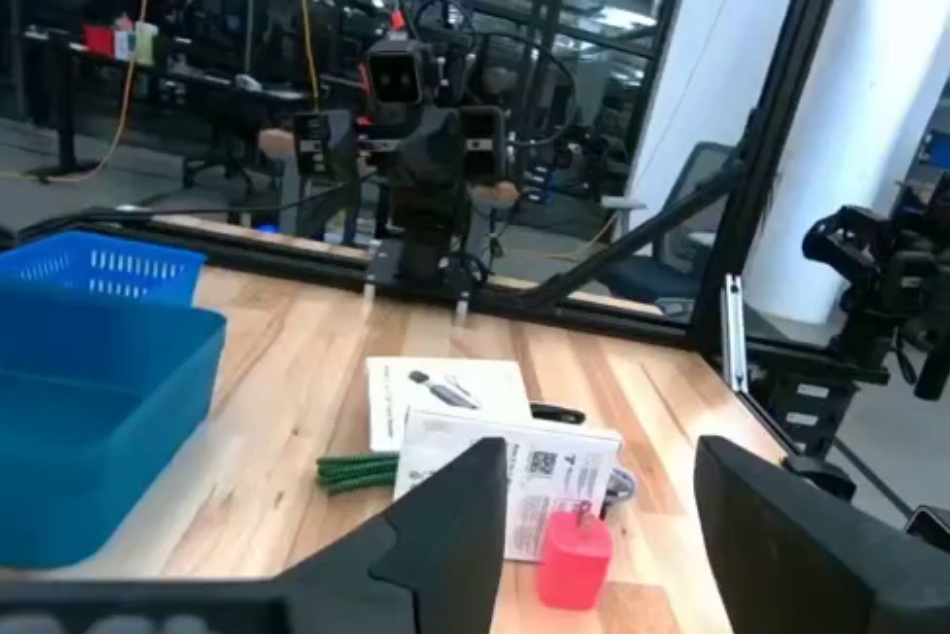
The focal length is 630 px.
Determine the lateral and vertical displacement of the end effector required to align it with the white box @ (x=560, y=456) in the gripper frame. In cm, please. The in-plane displacement from the gripper axis to the white box @ (x=560, y=456) amounts to 0.5 centimetres to the left and 10.7 centimetres down.
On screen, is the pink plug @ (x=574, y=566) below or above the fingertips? The pink plug @ (x=574, y=566) appears below the fingertips in the photo.
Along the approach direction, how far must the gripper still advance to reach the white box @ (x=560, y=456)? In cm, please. Still 19.7 centimetres.
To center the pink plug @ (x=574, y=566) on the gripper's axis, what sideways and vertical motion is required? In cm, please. You'd move 0.2 centimetres to the right and 15.4 centimetres down.
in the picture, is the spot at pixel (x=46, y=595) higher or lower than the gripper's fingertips The spot at pixel (x=46, y=595) is lower in the picture.
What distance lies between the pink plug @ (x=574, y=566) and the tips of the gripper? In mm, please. About 228 millimetres straight-line.
